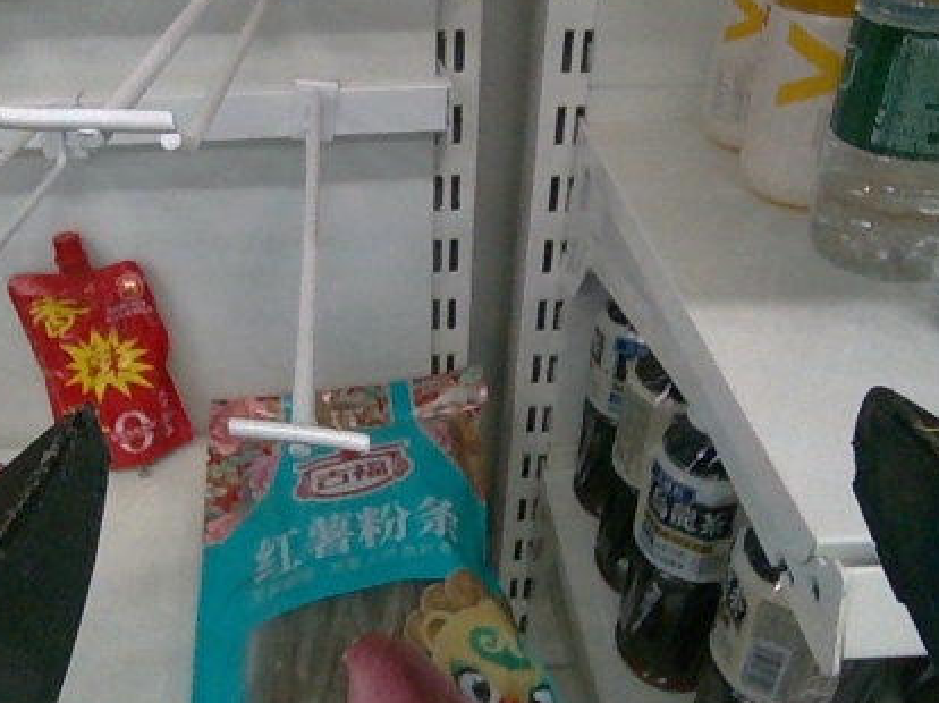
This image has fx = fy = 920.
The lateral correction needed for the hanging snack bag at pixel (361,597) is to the left.
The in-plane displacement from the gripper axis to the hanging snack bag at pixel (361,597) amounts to 2.6 cm to the left and 35.1 cm down.
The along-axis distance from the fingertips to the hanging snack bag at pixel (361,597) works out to 25.7 cm.
